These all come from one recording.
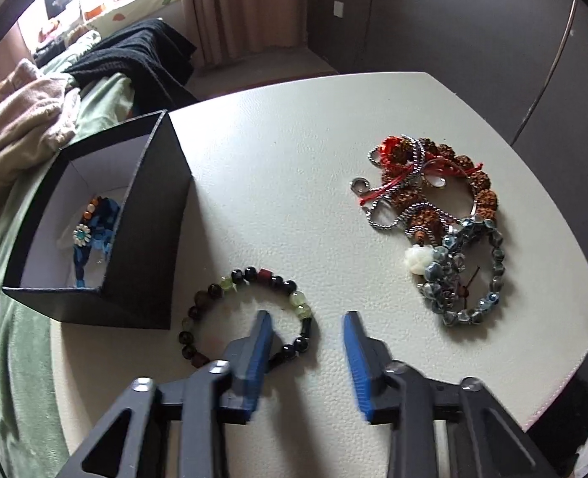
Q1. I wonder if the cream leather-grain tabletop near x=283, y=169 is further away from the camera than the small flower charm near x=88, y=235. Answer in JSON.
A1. {"estimate": true}

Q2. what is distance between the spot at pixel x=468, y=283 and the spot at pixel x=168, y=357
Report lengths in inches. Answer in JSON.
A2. {"estimate_in": 6.8}

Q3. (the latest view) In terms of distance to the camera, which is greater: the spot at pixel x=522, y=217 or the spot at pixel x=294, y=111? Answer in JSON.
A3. {"estimate": "spot at pixel x=294, y=111"}

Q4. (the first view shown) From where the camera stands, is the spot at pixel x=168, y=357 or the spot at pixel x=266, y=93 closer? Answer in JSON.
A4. {"estimate": "spot at pixel x=168, y=357"}

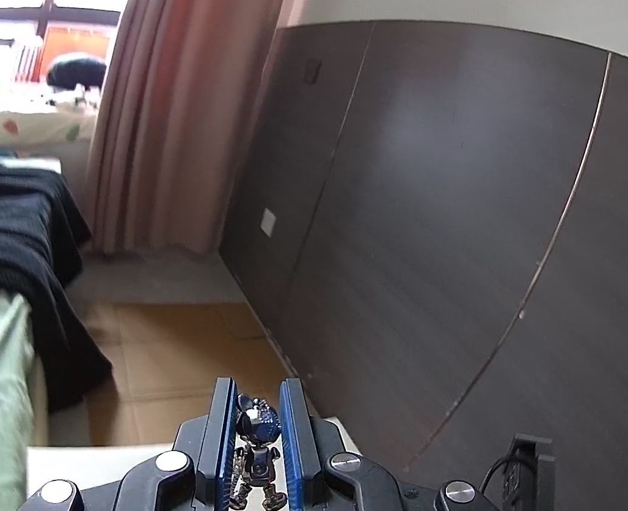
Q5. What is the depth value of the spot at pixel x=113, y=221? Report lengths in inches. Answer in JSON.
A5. {"estimate_in": 56.5}

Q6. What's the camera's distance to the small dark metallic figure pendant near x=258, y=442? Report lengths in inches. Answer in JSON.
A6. {"estimate_in": 4.1}

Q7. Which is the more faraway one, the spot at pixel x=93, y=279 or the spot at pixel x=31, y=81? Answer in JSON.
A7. {"estimate": "spot at pixel x=31, y=81"}

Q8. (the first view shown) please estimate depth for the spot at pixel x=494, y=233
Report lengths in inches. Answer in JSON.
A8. {"estimate_in": 4.8}

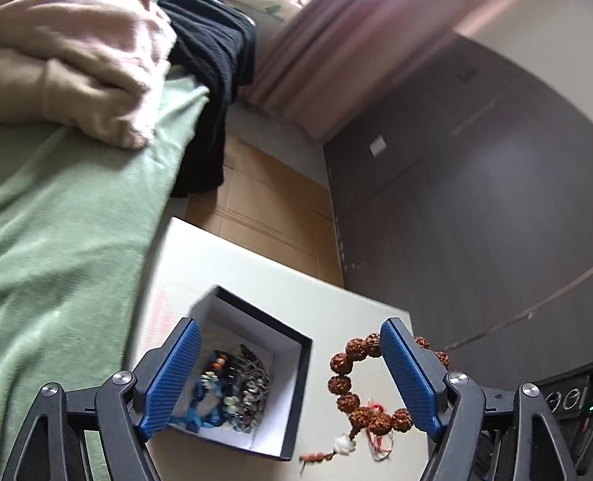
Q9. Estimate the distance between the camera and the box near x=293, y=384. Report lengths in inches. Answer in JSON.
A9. {"estimate_in": 8.6}

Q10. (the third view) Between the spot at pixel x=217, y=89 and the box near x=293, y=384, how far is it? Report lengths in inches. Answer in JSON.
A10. {"estimate_in": 21.8}

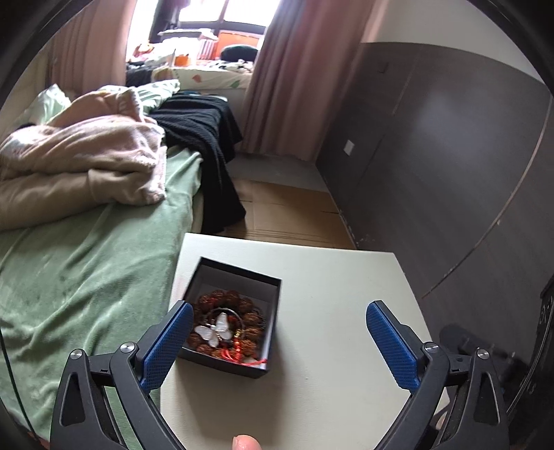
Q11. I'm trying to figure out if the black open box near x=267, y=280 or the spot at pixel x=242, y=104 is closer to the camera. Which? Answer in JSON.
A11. {"estimate": "black open box near x=267, y=280"}

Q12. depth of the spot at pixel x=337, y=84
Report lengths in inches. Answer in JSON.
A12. {"estimate_in": 46.7}

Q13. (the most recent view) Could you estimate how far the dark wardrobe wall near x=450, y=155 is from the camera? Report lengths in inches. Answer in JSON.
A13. {"estimate_in": 21.6}

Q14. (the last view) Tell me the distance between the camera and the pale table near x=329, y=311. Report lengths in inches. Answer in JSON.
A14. {"estimate_in": 12.0}

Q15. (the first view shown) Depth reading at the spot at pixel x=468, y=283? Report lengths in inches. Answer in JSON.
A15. {"estimate_in": 4.9}

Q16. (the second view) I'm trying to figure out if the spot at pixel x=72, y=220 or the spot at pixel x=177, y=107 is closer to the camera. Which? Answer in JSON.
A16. {"estimate": "spot at pixel x=72, y=220"}

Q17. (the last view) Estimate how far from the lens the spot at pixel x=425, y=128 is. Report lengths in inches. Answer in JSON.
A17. {"estimate_in": 25.7}

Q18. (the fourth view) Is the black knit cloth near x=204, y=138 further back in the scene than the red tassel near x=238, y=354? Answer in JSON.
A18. {"estimate": true}

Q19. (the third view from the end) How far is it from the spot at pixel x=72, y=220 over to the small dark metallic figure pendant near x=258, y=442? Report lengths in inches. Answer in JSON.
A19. {"estimate_in": 48.0}

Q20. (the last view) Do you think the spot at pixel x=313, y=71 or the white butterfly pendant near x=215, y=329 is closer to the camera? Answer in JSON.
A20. {"estimate": "white butterfly pendant near x=215, y=329"}

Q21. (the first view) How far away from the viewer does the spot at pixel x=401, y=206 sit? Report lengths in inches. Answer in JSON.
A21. {"estimate_in": 5.6}

